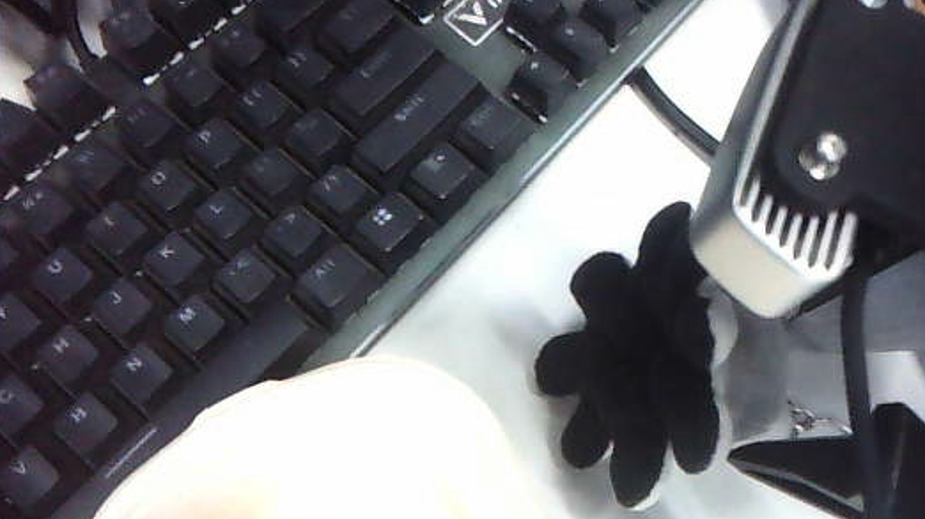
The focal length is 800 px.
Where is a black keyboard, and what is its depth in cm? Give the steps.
Location: (326, 98)
Endpoints: (120, 12), (409, 302)
Apparent size = √((409 - 120)² + (302 - 12)²) = 409 px
Real size ≈ 13.2 cm
Depth = focal length · real size / apparent size = 800 · 13.2 / 409 = 25.8 cm
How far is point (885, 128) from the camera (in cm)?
13.7
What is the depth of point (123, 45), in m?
0.258
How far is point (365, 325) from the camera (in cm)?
25.3
